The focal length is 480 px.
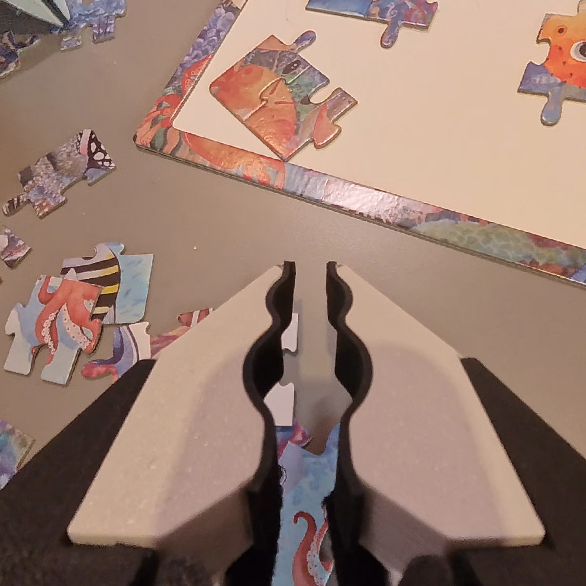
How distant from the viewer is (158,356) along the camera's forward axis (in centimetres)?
9.5

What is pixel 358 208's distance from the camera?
0.214 metres

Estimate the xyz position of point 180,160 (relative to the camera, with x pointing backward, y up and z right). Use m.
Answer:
(-0.246, 0.066, -0.056)

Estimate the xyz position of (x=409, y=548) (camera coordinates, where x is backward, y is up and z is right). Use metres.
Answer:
(-0.066, -0.037, 0.017)

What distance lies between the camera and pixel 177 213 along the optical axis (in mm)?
234

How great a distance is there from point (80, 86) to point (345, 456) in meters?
0.279

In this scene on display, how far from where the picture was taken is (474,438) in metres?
0.076

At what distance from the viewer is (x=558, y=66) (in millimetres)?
220

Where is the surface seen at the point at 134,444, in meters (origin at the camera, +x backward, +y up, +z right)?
(-0.076, -0.025, -0.025)

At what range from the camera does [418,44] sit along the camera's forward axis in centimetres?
24.2

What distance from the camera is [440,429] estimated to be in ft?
0.253

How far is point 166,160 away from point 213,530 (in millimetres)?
214

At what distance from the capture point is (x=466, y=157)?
212mm

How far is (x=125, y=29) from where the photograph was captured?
290 millimetres
